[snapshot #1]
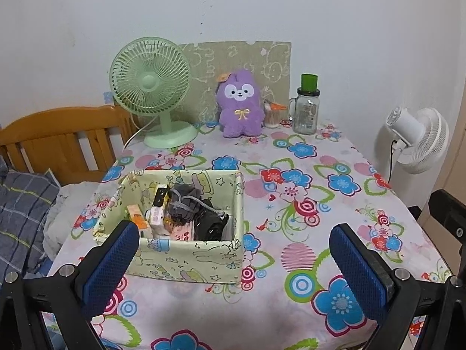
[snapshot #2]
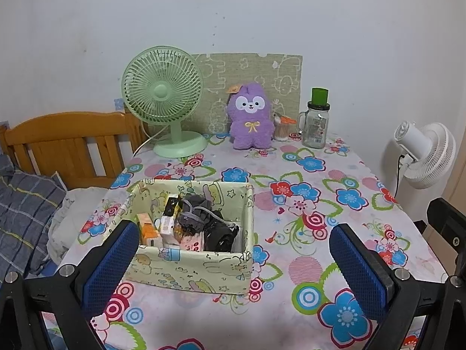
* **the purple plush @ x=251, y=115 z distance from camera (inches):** 27.1
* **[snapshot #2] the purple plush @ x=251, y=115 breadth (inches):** 5.3
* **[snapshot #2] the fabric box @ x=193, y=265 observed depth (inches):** 10.0
